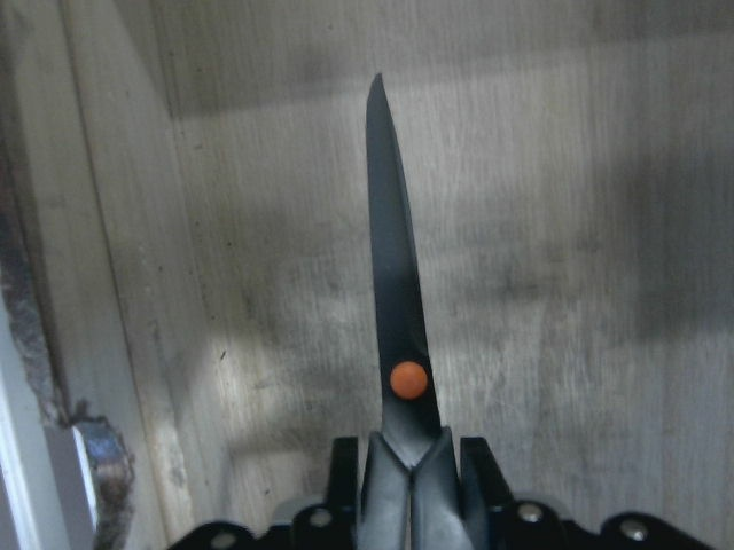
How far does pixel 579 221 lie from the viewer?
17.7 centimetres

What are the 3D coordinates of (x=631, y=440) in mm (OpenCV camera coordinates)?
(94, 59, 191)

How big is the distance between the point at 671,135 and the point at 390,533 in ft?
0.49

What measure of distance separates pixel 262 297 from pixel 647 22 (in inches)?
6.03

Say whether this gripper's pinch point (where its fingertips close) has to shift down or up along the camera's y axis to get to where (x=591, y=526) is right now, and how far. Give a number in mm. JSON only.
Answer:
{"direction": "down", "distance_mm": 35}

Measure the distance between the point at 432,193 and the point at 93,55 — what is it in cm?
10.6

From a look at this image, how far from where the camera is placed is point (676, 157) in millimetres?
172

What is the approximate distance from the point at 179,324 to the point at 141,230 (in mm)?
33

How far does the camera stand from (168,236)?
16.6 cm

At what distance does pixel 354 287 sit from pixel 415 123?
2.29 inches

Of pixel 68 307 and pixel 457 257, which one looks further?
pixel 457 257

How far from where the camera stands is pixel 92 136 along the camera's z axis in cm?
14.2

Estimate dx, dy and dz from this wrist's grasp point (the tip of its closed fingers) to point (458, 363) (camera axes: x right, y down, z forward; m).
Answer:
(0.019, -0.027, 0.028)

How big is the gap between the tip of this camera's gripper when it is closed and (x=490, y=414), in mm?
45

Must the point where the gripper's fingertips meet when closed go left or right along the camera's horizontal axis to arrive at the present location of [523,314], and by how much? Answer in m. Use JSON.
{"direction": "right", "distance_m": 0.041}

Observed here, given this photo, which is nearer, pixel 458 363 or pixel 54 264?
pixel 54 264

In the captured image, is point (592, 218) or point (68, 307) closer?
point (68, 307)

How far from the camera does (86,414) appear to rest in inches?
5.20

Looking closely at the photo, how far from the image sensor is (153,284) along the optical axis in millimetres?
154

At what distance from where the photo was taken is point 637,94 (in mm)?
170

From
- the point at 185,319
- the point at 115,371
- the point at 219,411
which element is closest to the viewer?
the point at 115,371

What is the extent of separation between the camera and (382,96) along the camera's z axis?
14.6 cm

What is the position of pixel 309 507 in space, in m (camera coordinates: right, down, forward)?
(-0.013, 0.051, 0.118)

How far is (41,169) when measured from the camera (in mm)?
124

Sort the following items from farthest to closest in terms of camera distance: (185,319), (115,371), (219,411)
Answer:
(219,411) > (185,319) > (115,371)

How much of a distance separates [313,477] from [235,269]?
0.271ft

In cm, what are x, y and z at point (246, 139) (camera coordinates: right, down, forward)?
(-4.1, -4.6, 17.6)
